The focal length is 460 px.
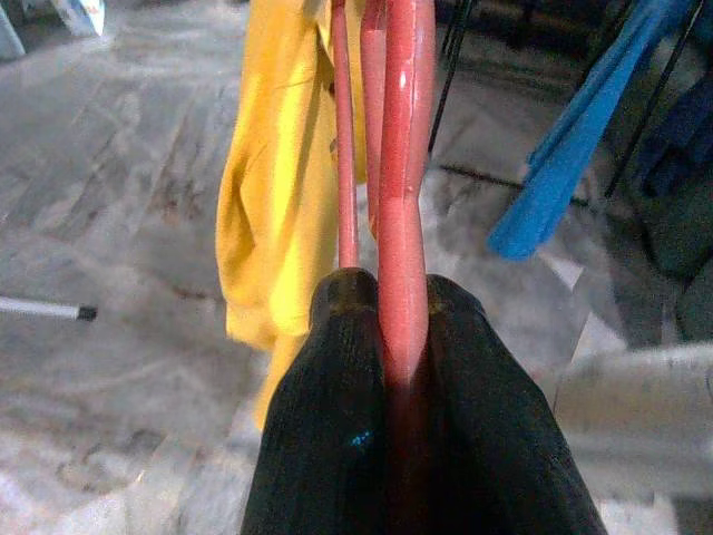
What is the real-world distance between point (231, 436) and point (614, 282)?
1007 mm

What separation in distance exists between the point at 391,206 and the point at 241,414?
818mm

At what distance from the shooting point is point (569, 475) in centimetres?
5.6

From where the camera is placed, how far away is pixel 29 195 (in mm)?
1082

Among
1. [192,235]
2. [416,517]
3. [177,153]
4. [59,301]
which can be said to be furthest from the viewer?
[177,153]

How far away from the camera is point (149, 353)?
863mm

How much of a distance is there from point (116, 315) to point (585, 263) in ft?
3.744

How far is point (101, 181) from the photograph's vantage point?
1147 millimetres

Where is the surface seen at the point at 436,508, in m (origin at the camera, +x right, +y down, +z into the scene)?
(0.010, 0.033, 0.061)

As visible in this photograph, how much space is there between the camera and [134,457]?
0.747m

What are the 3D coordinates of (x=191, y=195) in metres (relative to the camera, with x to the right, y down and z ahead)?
(-0.434, -0.179, 1.157)

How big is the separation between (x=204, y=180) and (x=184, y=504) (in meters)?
0.790

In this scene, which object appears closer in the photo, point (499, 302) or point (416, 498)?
point (416, 498)

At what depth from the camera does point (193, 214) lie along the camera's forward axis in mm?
1111

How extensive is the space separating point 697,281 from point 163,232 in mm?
1277

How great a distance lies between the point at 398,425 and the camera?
0.067 m

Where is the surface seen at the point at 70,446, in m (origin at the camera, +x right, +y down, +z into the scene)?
(-0.479, 0.297, 0.745)

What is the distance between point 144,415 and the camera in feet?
2.598

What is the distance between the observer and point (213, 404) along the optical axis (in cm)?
81.9

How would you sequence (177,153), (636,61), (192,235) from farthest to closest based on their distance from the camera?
(177,153)
(192,235)
(636,61)

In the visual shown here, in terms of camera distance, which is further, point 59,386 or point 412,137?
point 59,386

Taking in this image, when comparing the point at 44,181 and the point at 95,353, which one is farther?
the point at 44,181

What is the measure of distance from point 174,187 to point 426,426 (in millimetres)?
1227
